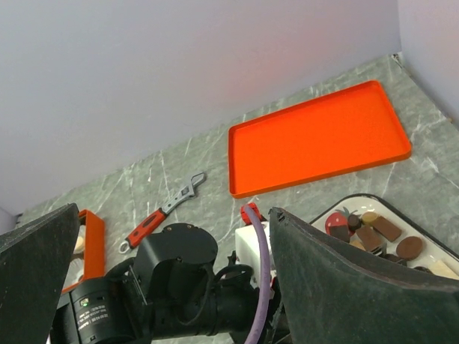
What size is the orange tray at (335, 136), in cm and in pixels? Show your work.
True size ~ 32.4 cm
Edge pixels: (229, 159), (396, 117)
Size in pixels = sqrt((396 - 229)**2 + (159 - 117)**2) = 172 px
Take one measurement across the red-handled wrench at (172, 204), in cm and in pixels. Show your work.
True size ~ 25.3 cm
Edge pixels: (122, 253), (204, 174)
Size in pixels = sqrt((204 - 122)**2 + (253 - 174)**2) = 114 px
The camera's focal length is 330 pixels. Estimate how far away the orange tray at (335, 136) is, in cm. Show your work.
Depth = focal length * true size / size in pixels = 330 * 32.4 / 172 = 62.2 cm
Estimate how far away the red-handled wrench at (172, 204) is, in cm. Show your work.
Depth = focal length * true size / size in pixels = 330 * 25.3 / 114 = 73.2 cm
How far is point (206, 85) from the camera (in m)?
0.746
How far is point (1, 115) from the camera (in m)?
0.807
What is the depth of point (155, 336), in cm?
30.6
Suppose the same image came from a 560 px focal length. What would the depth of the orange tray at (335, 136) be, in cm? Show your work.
Depth = focal length * true size / size in pixels = 560 * 32.4 / 172 = 105.5 cm
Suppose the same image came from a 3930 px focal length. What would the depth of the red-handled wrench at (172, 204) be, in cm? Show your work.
Depth = focal length * true size / size in pixels = 3930 * 25.3 / 114 = 872.2 cm
